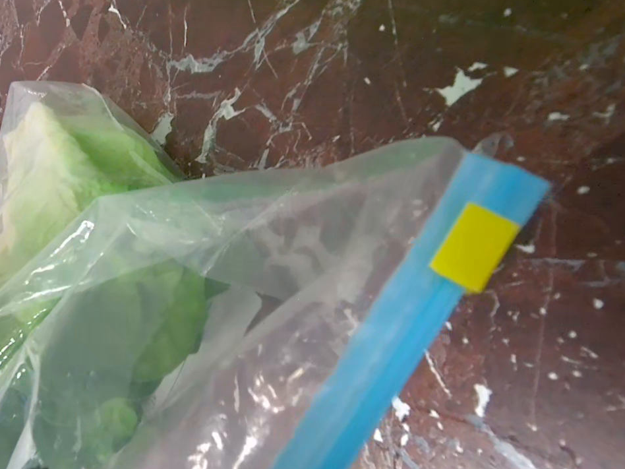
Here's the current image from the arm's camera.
Between the point at (416, 52) and the point at (620, 184), which is nearer the lens?
The point at (620, 184)
How much is the distance from the point at (552, 115) to the point at (64, 200)? (Unit: centimeters) Don't use digits.
Twenty-one centimetres
Depth-wise, the point at (66, 40) or the point at (64, 200): which comes first?
The point at (64, 200)
